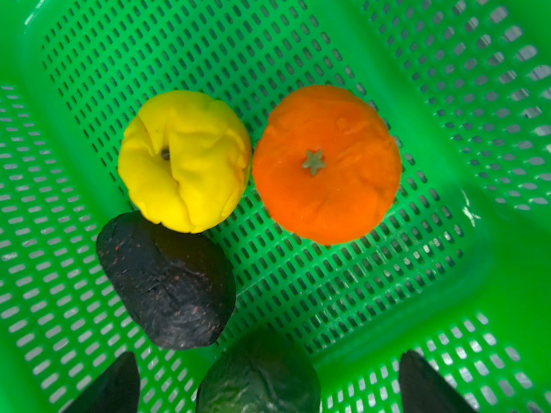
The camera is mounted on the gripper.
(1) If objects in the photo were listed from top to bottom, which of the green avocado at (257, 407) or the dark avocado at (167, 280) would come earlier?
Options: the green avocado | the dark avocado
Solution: the dark avocado
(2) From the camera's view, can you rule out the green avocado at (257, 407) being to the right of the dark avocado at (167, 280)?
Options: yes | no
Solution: no
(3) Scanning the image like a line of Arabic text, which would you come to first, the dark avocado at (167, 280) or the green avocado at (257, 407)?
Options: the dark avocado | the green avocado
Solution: the green avocado
